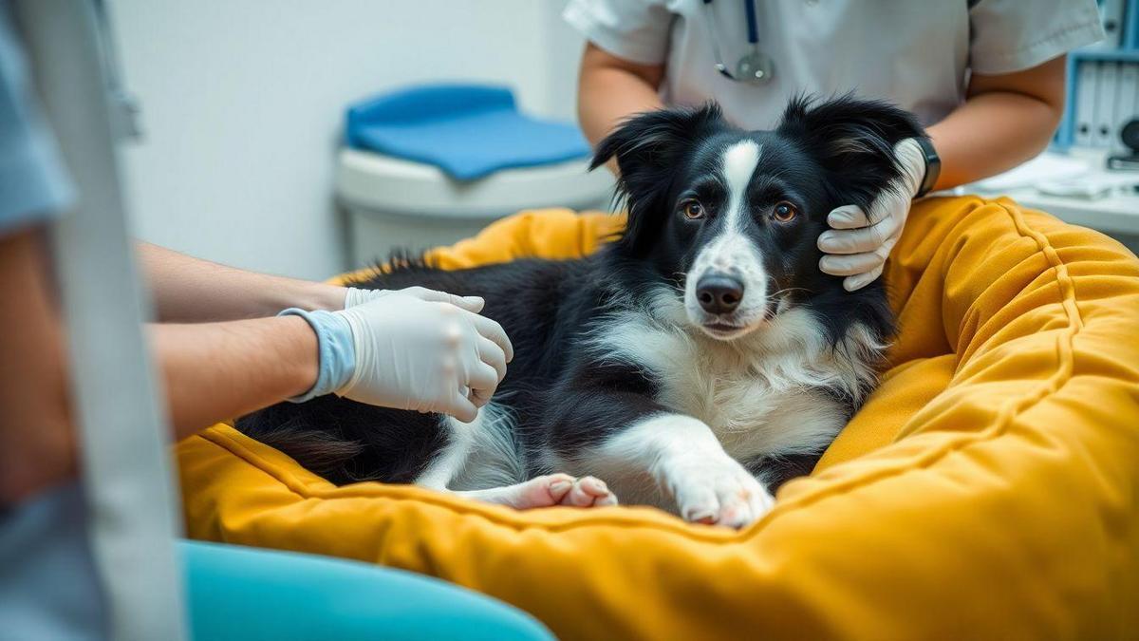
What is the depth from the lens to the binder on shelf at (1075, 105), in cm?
320.7
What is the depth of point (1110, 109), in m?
3.17
